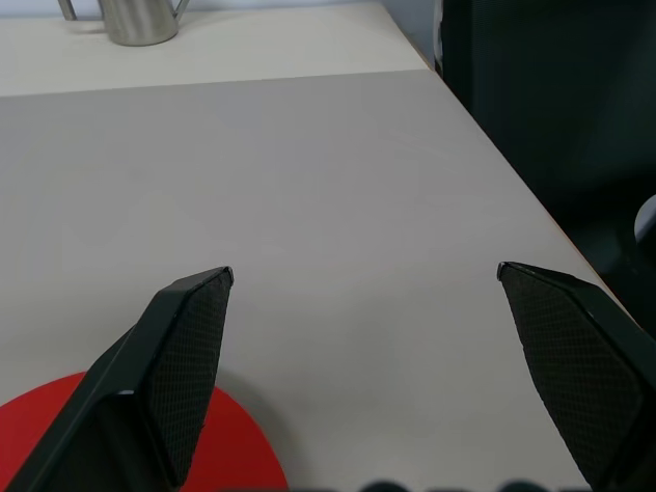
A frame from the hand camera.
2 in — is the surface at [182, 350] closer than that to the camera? no
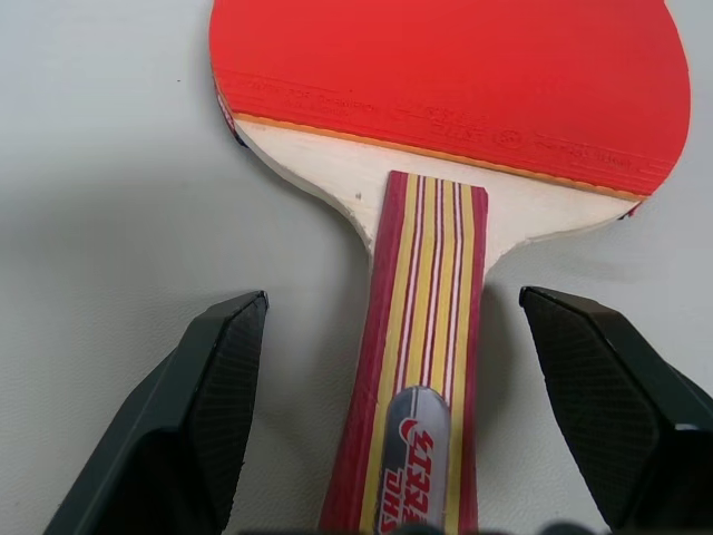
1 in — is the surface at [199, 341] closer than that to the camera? no
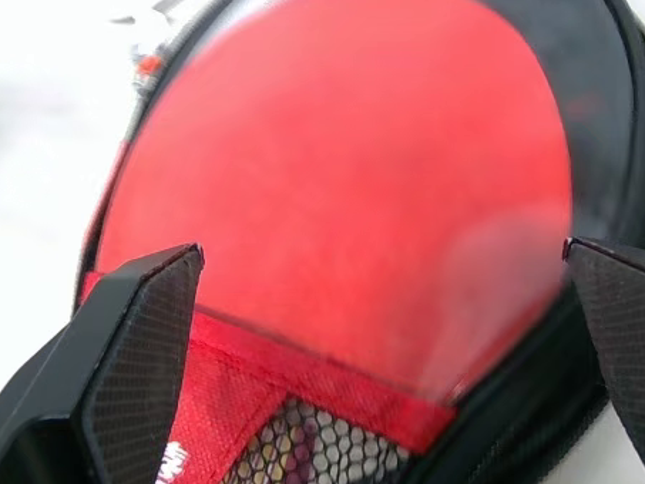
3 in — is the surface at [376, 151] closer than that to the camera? no
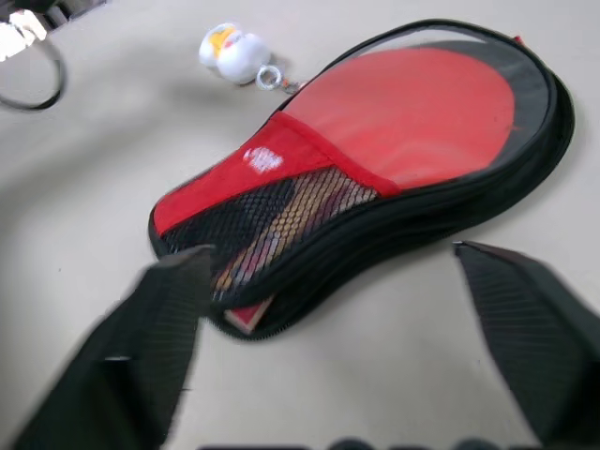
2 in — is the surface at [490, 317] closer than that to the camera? no
